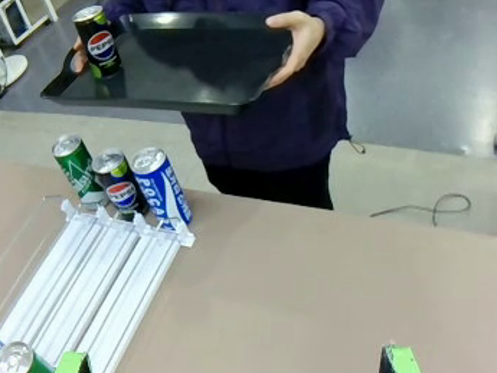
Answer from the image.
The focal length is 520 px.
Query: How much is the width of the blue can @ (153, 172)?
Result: 5.1 cm
